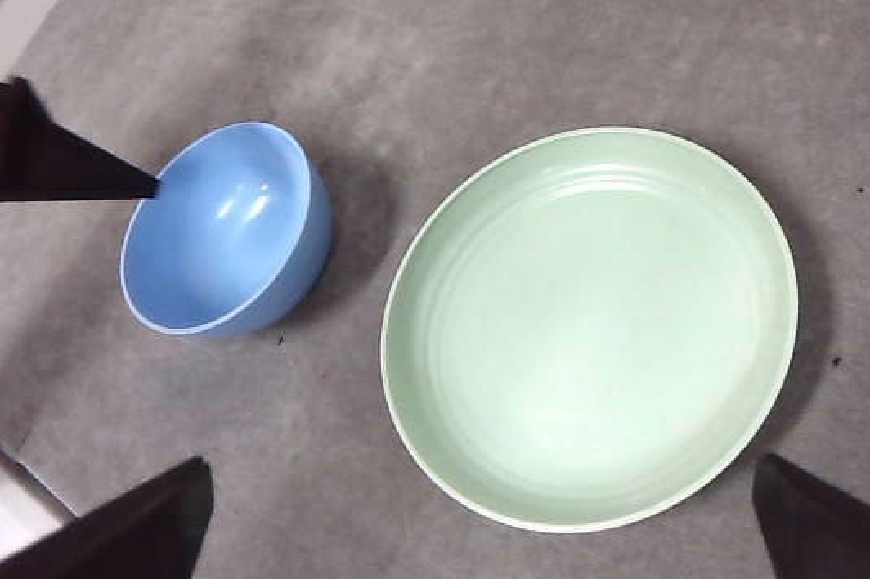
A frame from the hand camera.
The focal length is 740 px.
- What's the lateral misalignment of the green plate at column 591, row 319 relative to the jaws? Answer in a sentence.
- Lining my fingers up with the green plate takes a sideways move of 53 mm to the right.
- Which way is the blue bowl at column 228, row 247, left or right of the gripper jaws? Answer in a sentence.
- To center on the blue bowl, the arm must translate left.
- From the fingertips, how far forward (along the gripper axis) is the green plate? Answer in a sentence.
- Along the gripper's pointing direction, the green plate lies ahead of the fingertips by 230 mm.
- what is distance of the blue bowl to the camera
Answer in a sentence.
- In camera coordinates, the blue bowl has a depth of 479 mm.
